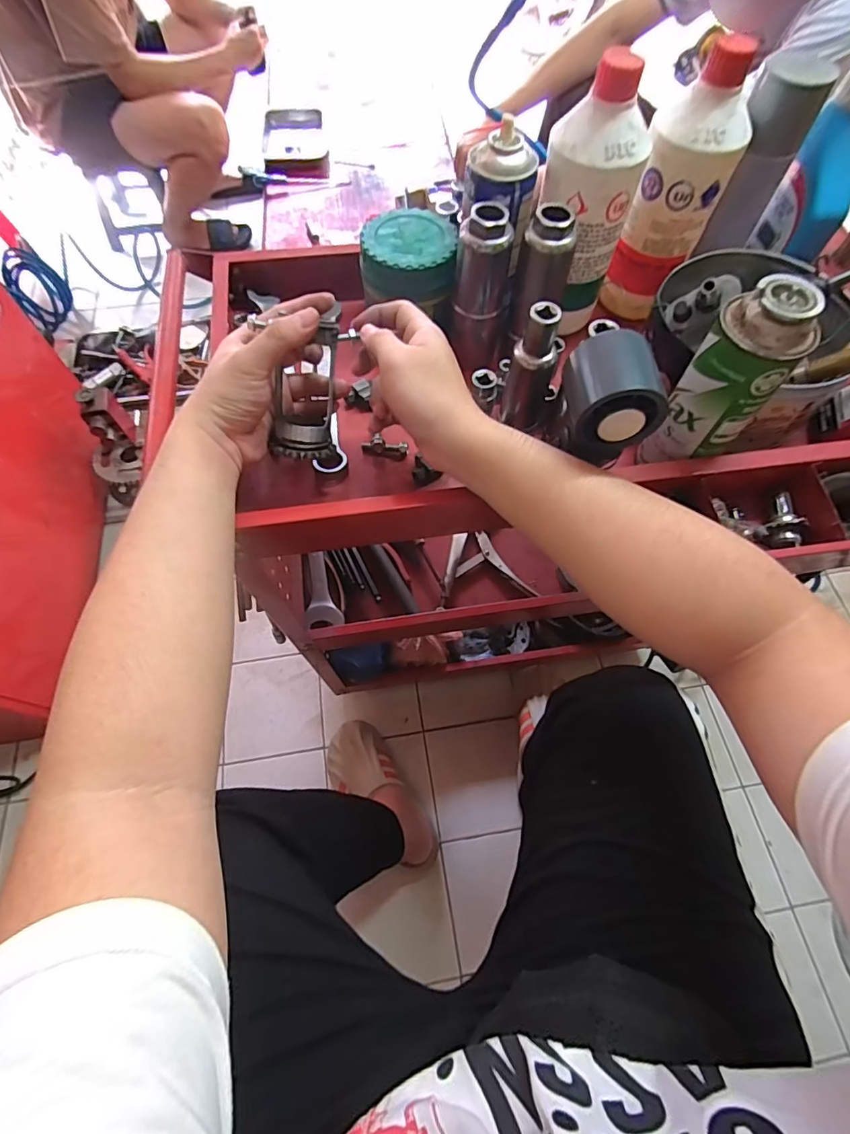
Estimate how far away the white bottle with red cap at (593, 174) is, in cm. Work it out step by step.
Endpoints: (625, 47), (560, 334)
True span ≈ 28.3 cm
Span in pixels = √((625 − 560)² + (334 − 47)²) = 294 px
Focal length ≈ 490 px
Depth = focal length × true span / span in pixels = 490 × 28.3 / 294 = 47.2 cm
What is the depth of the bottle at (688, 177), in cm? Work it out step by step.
Endpoints: (748, 37), (610, 313)
True span ≈ 29.9 cm
Span in pixels = √((748 − 610)² + (313 − 37)²) = 309 px
Depth = focal length × true span / span in pixels = 490 × 29.9 / 309 = 47.4 cm
